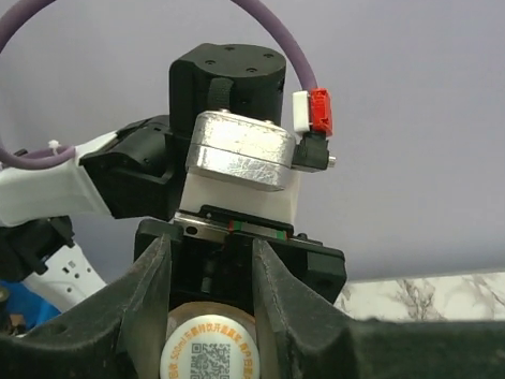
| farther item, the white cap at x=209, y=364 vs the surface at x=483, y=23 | The surface at x=483, y=23 |
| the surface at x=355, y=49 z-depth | 61.2 centimeters |
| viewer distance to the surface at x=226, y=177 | 18.3 centimeters |
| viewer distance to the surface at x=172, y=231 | 19.5 centimeters |
